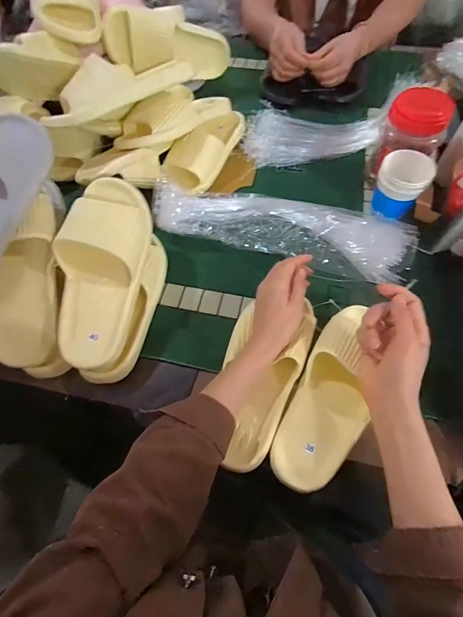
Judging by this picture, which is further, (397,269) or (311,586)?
(397,269)

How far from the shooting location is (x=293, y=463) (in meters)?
0.376

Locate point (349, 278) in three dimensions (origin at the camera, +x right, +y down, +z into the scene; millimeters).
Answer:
(181, -46, 494)

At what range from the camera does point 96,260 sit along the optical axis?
0.423 meters

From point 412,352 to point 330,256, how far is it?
22.3 cm

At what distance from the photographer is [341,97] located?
728 mm

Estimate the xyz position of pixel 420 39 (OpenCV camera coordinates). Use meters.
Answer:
(0.645, -0.920, 1.102)

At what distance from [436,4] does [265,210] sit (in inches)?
44.68

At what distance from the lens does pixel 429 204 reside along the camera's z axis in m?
0.558

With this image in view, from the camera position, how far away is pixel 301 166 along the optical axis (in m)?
0.628

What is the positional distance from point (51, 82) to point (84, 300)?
0.524 meters

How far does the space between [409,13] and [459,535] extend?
98.7 centimetres

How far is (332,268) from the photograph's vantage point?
0.506 m

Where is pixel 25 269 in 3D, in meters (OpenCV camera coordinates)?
(-0.287, -0.055, 0.451)

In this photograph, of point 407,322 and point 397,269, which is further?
point 397,269

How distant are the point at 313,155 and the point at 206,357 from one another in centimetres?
44.8

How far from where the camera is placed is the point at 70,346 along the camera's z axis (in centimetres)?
41.2

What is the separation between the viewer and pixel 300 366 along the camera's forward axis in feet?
1.290

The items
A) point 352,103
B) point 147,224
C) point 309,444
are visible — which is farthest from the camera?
point 352,103

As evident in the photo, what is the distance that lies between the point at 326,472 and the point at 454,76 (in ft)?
2.874

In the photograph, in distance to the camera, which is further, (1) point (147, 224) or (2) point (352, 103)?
(2) point (352, 103)

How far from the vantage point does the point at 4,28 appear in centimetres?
102.0

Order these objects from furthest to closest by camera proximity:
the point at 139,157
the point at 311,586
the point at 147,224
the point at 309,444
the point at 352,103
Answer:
the point at 352,103 → the point at 139,157 → the point at 147,224 → the point at 309,444 → the point at 311,586
